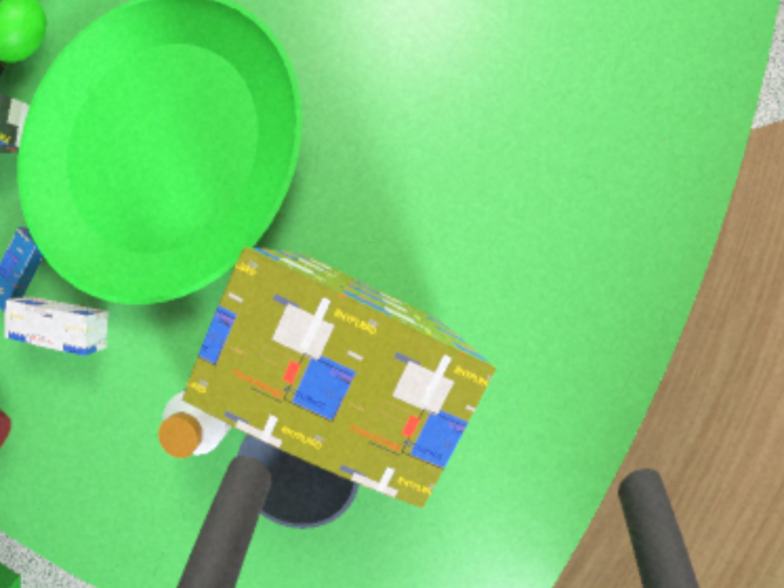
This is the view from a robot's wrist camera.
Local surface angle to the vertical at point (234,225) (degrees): 58
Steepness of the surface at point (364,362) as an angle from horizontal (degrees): 0
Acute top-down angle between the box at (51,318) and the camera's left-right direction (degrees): 9
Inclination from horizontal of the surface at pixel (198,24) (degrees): 33
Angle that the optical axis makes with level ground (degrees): 86
